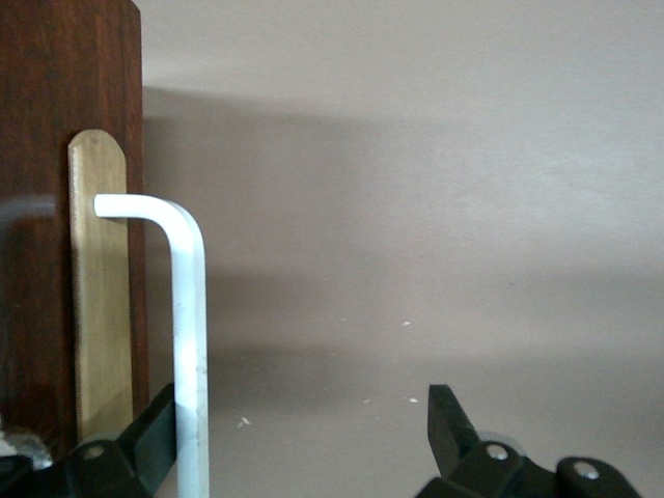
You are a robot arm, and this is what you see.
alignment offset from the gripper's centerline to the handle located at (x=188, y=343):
left: 0.038 meters, then up: 0.036 meters
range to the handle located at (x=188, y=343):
0.131 meters
